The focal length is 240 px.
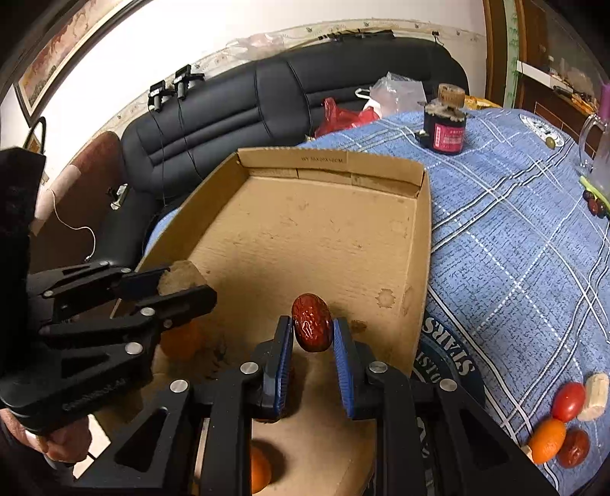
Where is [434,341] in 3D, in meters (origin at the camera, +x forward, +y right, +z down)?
(0.134, 0.081, 0.051)

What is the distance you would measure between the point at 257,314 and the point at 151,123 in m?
1.194

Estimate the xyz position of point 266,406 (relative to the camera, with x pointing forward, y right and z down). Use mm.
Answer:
(64, -14, 46)

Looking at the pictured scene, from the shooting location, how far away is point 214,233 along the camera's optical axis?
21.7 cm

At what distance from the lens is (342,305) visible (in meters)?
0.156

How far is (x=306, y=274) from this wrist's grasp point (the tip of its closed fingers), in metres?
0.053

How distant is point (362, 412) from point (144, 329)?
9.7 cm

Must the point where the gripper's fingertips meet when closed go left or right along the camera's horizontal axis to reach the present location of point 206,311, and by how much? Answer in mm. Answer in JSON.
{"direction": "left", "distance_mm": 65}

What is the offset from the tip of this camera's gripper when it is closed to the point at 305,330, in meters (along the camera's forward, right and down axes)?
(-0.012, -0.004, -0.002)

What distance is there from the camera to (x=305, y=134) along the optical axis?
889mm

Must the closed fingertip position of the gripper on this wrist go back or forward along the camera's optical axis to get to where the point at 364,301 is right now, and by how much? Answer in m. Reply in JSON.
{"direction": "forward", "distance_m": 0.026}

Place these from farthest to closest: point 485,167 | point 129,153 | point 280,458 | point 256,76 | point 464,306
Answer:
point 129,153 > point 256,76 > point 485,167 > point 464,306 > point 280,458

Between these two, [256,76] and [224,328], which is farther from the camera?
[256,76]

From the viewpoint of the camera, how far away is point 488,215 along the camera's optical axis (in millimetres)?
177

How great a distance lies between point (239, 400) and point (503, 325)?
0.570ft

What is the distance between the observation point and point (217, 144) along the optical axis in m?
0.888

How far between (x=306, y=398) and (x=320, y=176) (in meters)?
0.201

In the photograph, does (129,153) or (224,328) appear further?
(129,153)

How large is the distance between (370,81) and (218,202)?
97.2 centimetres

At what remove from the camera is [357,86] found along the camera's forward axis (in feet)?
2.587

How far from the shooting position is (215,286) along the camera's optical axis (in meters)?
0.181

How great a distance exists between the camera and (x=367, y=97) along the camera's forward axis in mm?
748

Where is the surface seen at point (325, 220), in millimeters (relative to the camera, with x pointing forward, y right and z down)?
(203, 13, -37)

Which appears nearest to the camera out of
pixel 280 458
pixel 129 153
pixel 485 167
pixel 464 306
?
pixel 280 458

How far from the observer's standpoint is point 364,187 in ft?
0.722

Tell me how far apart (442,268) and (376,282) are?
5.5 centimetres

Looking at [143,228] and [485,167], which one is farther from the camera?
[143,228]
